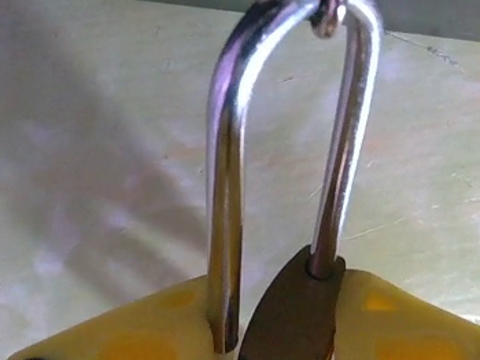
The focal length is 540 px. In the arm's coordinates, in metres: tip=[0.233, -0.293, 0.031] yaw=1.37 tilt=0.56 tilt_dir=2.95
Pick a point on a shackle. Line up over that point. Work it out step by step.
Shackle: at (228, 132)
Spot straight below the gripper: (277, 272)
Gap right in the image ~ -0.006 m
Gap up in the image ~ 0.024 m
Image right, in the arm's axes = (cos(yaw), sin(yaw)) = (cos(1.37), sin(1.37)) = (0.199, 0.980)
Image up, in the arm's axes = (-sin(yaw), cos(yaw)) = (-0.980, 0.199)
Move = gap right * image right + gap up * image up = -0.006 * (0.199, 0.980) + 0.024 * (-0.980, 0.199) = (-0.025, -0.001) m
Goal = tip + move = (0.233, -0.293) + (-0.025, -0.001) = (0.208, -0.294) m
Distance to move = sqrt((-0.025)**2 + (-0.001)**2) = 0.025 m
Already lined up (within 0.02 m)? 0.025 >= 0.02, so no
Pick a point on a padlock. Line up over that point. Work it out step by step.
Padlock: at (280, 359)
Spot straight below the gripper: (277, 272)
Gap right in the image ~ 0.001 m
Gap up in the image ~ -0.008 m
Image right, in the arm's axes = (cos(yaw), sin(yaw)) = (cos(1.37), sin(1.37)) = (0.199, 0.980)
Image up, in the arm's axes = (-sin(yaw), cos(yaw)) = (-0.980, 0.199)
Move = gap right * image right + gap up * image up = 0.001 * (0.199, 0.980) + (-0.008) * (-0.980, 0.199) = (0.008, -0.001) m
Goal = tip + move = (0.233, -0.293) + (0.008, -0.001) = (0.241, -0.294) m
Distance to move = sqrt(0.008**2 + (-0.001)**2) = 0.008 m
Already lined up (within 0.02 m)? 0.008 < 0.02, so yes
